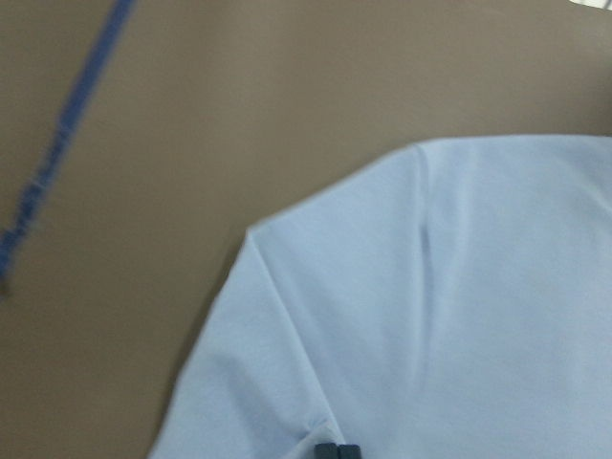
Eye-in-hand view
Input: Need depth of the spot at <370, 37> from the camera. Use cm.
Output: Somewhere near 27.6 centimeters.
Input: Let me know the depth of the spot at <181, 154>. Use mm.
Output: 226 millimeters.
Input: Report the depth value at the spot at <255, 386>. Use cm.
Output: Around 19.7 centimeters.
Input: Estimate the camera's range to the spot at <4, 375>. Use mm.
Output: 181 millimeters from the camera.
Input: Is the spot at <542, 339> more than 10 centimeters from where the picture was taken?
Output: yes
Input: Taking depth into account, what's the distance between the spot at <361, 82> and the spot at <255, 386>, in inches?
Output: My estimate is 7.1 inches.
